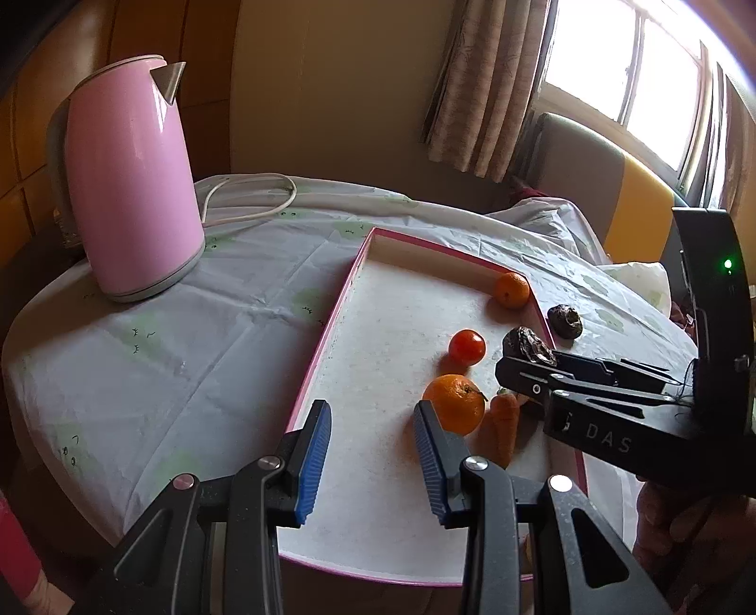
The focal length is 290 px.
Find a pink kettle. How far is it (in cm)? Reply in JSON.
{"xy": [148, 173], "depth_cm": 16.9}
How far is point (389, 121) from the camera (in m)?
1.010
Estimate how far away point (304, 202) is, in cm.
38.7
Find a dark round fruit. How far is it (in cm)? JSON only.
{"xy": [565, 321], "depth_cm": 27.6}
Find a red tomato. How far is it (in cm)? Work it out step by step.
Position in the image: (466, 347)
Edges: (458, 362), (477, 333)
Size in the image = sqrt((477 - 458)^2 + (362 - 333)^2) = 35 px
Actual size ≈ 2.7 cm
Distance = focal length * actual size / size in the image = 290 * 2.7 / 35 = 22.4 cm
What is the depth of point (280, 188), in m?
0.423
